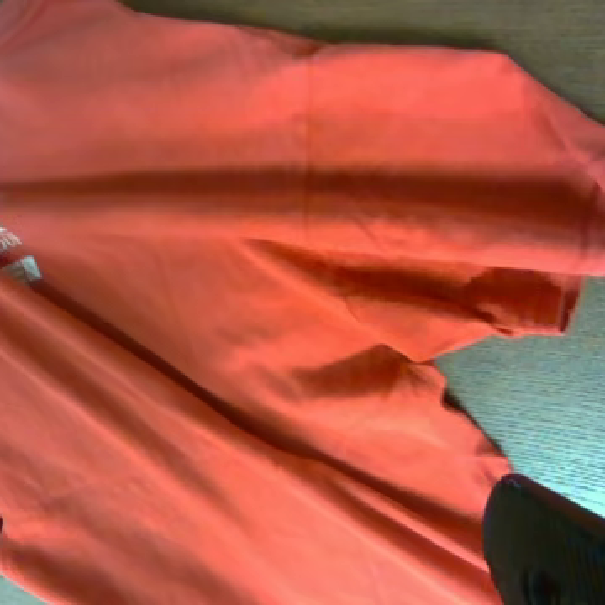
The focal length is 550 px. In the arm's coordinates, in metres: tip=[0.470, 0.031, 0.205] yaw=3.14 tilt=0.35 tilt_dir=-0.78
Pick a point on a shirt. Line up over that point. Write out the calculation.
Shirt: at (113, 241)
Where the gripper would land: (333, 295)
Error right in the picture ≈ -0.130 m
Error up in the picture ≈ 0.026 m
Picture right, in the arm's axes = (cos(yaw), sin(yaw)) = (cos(3.14), sin(3.14)) = (-1.000, 0.002)
Picture up, in the arm's axes = (-sin(yaw), cos(yaw)) = (-0.002, -1.000)
Move = error right · picture right + error up · picture up = -0.130 · (-1.000, 0.002) + 0.026 · (-0.002, -1.000) = (0.130, -0.026) m
Goal = tip + move = (0.470, 0.031) + (0.130, -0.026) = (0.600, 0.005) m
Distance to move = √(0.130² + (-0.026)²) = 0.133 m
Already lined up (within 0.02 m)? 0.133 ≥ 0.02, so no
